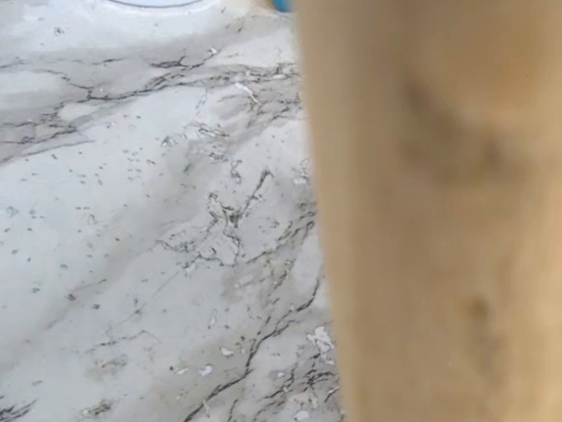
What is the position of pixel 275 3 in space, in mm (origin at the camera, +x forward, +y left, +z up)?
(363, -2, 108)

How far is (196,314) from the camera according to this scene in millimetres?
232

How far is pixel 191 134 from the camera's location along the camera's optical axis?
11.63 inches

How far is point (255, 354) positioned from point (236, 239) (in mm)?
54

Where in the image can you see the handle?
(480,252)

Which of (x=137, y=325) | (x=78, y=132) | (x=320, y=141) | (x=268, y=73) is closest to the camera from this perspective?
(x=320, y=141)

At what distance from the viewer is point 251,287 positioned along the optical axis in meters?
0.240

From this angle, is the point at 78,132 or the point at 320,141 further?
the point at 78,132

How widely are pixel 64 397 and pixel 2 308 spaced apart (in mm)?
41

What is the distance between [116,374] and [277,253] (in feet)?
0.252

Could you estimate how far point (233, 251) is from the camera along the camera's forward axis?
0.252 m

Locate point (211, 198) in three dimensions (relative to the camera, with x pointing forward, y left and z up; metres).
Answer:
(0.270, 0.027, 0.003)

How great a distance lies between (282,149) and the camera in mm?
293

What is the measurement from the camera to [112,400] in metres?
0.208

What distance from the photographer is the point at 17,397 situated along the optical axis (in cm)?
20.9

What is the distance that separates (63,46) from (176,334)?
0.539 feet

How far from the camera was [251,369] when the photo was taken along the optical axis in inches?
8.50
